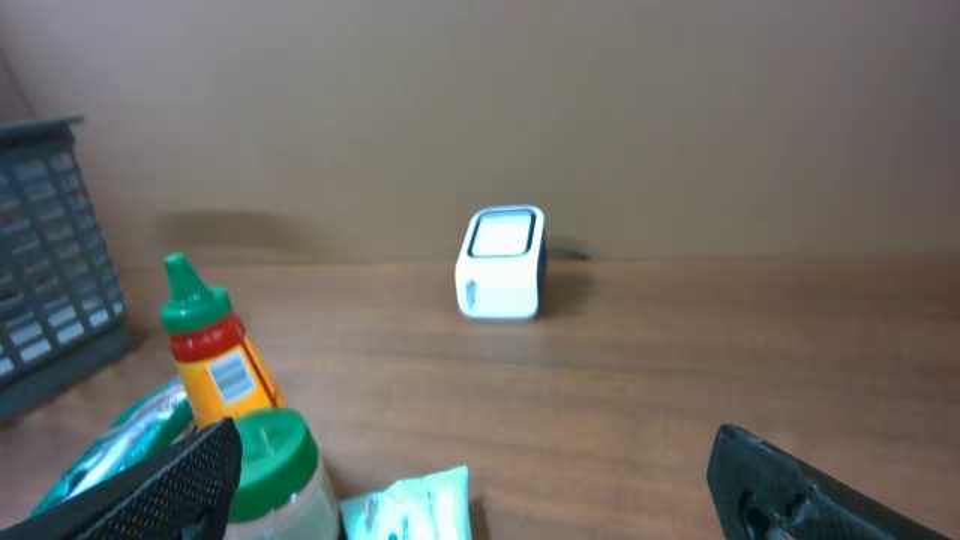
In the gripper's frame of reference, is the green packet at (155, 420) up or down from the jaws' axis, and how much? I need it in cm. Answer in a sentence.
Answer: Move 18.8 centimetres down.
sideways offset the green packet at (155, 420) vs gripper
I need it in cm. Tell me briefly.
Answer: Something like 24.7 centimetres to the left.
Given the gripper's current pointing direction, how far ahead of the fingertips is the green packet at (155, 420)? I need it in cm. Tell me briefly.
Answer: Estimated 21.4 centimetres.
